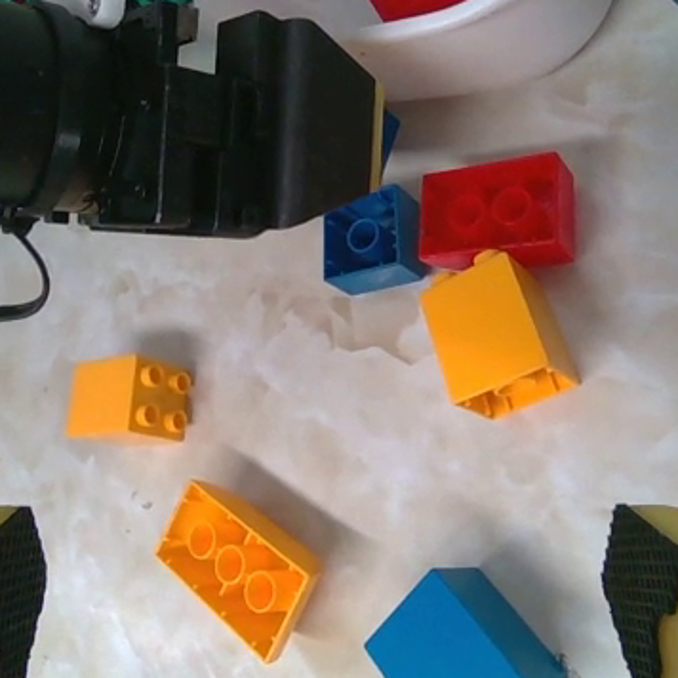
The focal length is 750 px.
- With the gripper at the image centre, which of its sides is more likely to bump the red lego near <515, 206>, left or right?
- right
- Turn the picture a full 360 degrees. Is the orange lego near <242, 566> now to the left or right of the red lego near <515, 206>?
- left
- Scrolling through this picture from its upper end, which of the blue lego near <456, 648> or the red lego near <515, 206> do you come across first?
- the red lego
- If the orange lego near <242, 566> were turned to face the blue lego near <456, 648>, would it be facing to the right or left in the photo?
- right
